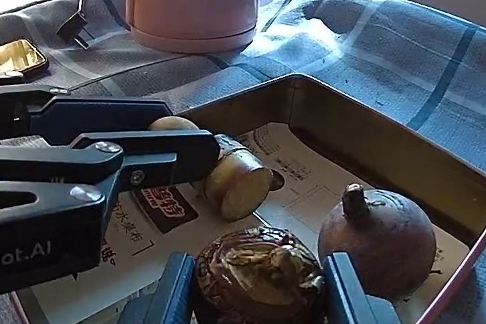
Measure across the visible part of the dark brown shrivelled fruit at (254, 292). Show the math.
Actual size ≈ 3.5 cm
Edges: (195, 292), (324, 292)
Size in pixels = 324 - 195 = 129 px
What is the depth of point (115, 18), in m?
0.439
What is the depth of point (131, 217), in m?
0.200
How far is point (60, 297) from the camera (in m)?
0.159
